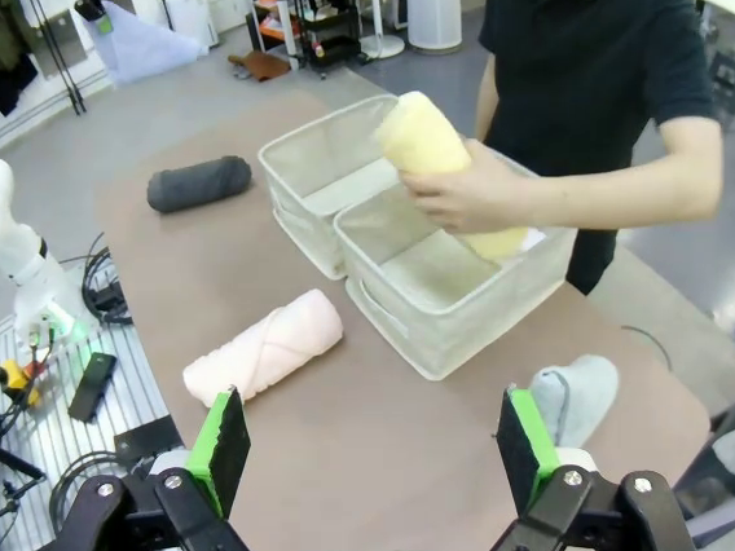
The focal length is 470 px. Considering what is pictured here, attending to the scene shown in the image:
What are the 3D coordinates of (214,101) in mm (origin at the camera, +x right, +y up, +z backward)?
(-1051, 1196, -2973)

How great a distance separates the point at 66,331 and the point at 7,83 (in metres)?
3.384

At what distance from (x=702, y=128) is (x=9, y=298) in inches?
111.46

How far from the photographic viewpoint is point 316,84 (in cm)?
295.0

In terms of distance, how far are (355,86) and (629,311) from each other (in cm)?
214.1

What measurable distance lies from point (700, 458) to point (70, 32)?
4.768 m

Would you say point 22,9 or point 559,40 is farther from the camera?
point 22,9

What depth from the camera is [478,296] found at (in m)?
0.522

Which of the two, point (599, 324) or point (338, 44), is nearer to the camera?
point (599, 324)

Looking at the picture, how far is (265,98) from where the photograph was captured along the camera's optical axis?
2.894m

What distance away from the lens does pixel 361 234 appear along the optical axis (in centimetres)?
66.8

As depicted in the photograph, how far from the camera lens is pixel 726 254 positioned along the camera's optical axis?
1768mm

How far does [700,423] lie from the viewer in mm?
512

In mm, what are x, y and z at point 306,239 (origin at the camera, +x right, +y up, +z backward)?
(-97, 56, -741)

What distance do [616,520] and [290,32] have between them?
11.113ft

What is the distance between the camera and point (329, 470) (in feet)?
1.787

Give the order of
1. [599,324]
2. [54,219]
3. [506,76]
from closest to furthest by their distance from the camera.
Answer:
[599,324] < [506,76] < [54,219]

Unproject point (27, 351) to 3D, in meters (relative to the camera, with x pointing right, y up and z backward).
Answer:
(-0.757, -0.170, -0.849)

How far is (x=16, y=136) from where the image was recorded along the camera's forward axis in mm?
3238

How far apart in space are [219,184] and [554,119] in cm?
61.0

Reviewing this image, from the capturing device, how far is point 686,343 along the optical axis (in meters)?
1.541

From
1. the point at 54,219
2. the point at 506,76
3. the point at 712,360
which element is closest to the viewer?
the point at 506,76

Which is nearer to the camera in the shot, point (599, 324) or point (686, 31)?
point (686, 31)
